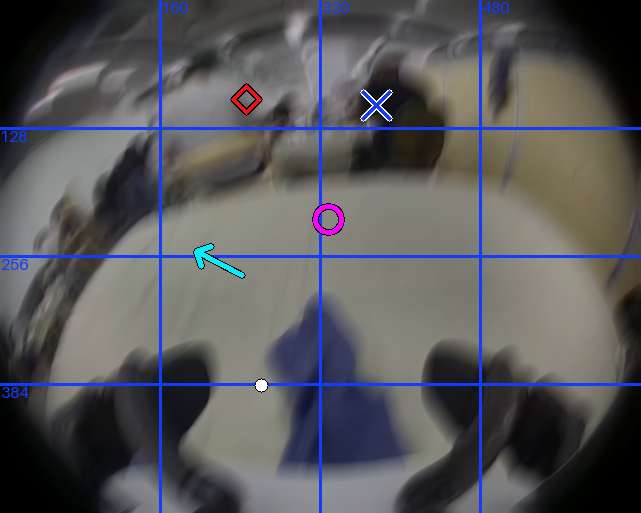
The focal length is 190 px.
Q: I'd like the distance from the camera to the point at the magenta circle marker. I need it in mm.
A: The depth is 452 mm.
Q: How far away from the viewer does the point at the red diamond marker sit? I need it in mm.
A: I'd estimate 649 mm.
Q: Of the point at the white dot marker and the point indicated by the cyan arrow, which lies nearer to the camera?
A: The point at the white dot marker is closest.
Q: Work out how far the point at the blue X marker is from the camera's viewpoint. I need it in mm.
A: Roughly 908 mm.
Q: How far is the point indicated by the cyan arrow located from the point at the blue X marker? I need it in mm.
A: Roughly 1244 mm in a straight line.
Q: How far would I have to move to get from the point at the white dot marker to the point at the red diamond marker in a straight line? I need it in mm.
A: Approximately 1048 mm.
